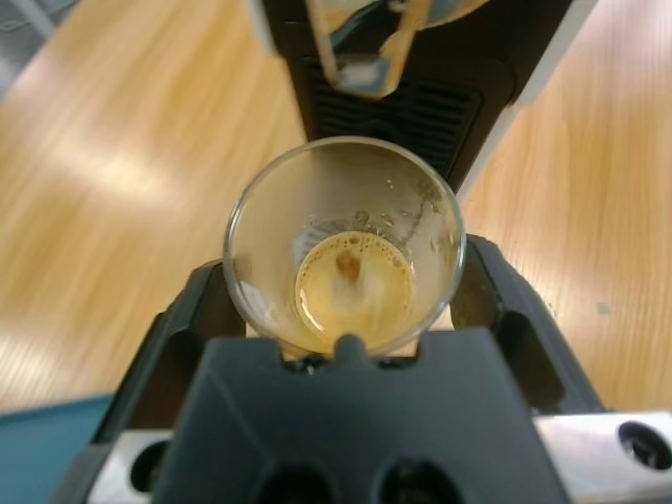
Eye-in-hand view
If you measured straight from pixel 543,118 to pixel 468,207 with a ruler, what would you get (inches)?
4.0 in

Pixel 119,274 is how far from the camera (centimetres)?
21.8 cm

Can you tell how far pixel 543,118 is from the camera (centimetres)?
24.2 cm

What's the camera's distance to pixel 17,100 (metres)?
0.272 m

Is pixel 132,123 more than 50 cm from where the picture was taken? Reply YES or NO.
NO

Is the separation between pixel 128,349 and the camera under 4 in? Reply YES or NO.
NO

